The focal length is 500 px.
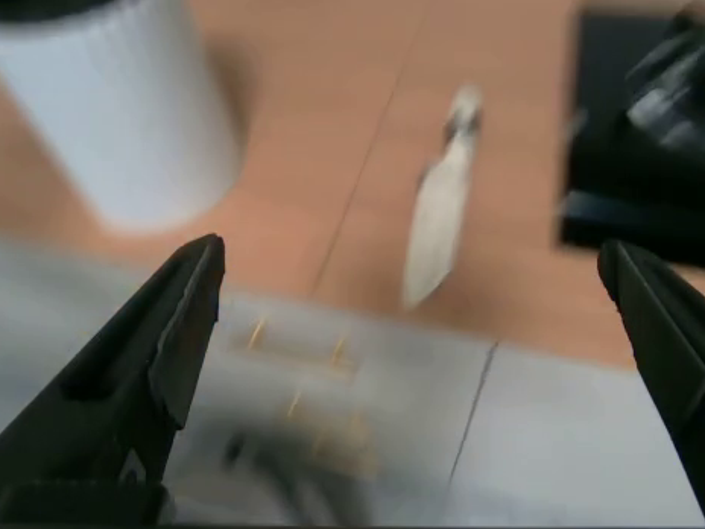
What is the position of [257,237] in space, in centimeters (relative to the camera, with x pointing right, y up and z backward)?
(-9.0, 2.5, -48.0)

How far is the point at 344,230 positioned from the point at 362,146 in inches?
3.83

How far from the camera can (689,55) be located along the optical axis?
1.604 feet

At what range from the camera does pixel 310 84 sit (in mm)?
554

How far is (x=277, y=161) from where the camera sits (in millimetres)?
518

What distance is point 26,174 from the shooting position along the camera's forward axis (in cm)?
50.8

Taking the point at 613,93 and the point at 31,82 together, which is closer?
the point at 31,82

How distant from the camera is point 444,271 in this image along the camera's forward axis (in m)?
0.43

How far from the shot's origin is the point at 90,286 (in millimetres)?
552

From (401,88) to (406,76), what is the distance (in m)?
0.02

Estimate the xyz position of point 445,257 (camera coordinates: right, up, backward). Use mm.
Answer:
(82, 6, -431)

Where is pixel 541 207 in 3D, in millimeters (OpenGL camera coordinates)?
(174, 53, -447)

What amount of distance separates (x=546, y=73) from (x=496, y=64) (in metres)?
0.05

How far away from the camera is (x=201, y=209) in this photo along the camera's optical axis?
0.50 m

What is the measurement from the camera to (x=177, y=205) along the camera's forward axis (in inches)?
18.75

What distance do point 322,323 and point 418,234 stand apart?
11.7cm

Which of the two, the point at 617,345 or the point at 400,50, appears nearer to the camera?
the point at 617,345

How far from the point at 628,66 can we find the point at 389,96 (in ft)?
0.82

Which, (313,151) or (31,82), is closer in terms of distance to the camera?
(31,82)

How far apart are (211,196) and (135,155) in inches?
3.63

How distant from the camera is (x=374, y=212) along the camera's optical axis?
47.3cm
